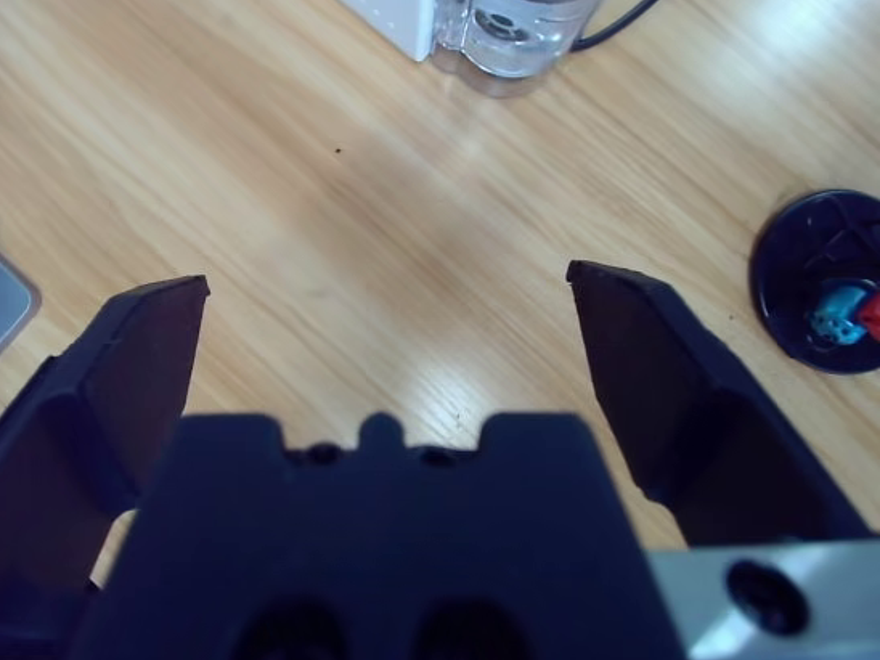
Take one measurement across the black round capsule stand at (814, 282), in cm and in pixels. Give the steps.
Real size ~ 10.3 cm
Opposite edges: (814, 193), (814, 366)
Size in pixels = 366 - 193 = 173 px
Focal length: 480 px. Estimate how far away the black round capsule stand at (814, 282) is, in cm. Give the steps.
Distance = focal length * real size / size in pixels = 480 * 10.3 / 173 = 28.6 cm
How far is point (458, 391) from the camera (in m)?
0.29
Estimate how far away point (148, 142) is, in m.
0.31
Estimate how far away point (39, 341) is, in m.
0.30
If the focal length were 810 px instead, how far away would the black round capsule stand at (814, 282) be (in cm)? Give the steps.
Distance = focal length * real size / size in pixels = 810 * 10.3 / 173 = 48.2 cm
